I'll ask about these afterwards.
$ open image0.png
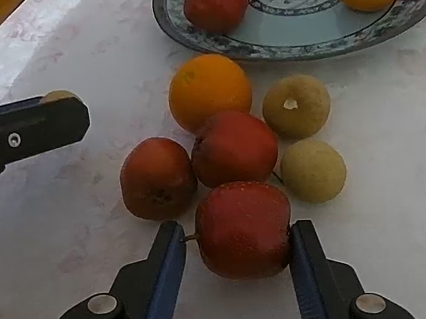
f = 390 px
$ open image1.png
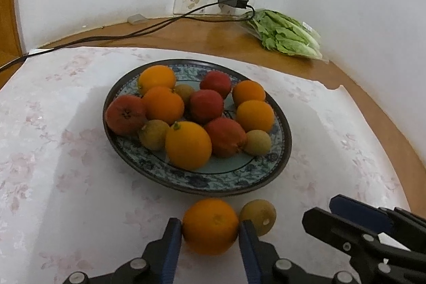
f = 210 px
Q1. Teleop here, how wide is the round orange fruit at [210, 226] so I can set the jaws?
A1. 3.2 centimetres

